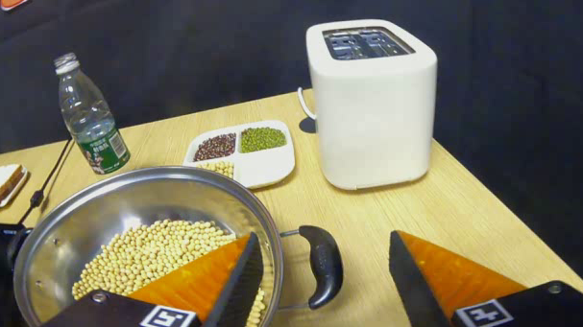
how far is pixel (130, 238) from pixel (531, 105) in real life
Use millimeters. 787 millimeters
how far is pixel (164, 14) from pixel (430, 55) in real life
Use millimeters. 525 millimeters
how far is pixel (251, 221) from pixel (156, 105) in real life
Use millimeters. 508 millimeters
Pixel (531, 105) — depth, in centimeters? 52.8 centimeters
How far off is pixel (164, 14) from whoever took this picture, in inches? 20.3 inches
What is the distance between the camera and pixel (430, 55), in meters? 0.246 meters
